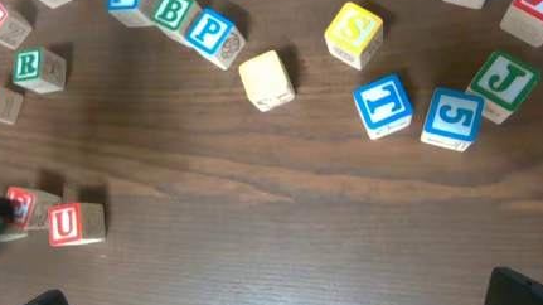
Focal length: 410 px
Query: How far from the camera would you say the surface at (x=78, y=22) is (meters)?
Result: 0.387 meters
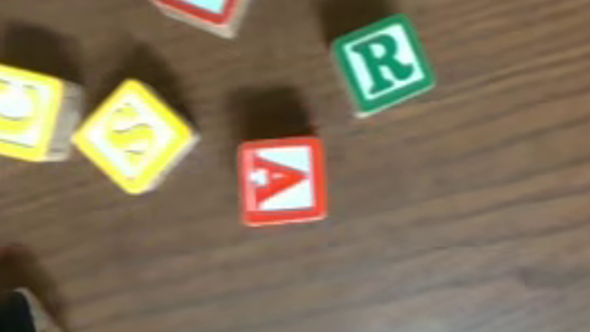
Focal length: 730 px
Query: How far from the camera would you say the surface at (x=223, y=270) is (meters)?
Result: 0.295 meters
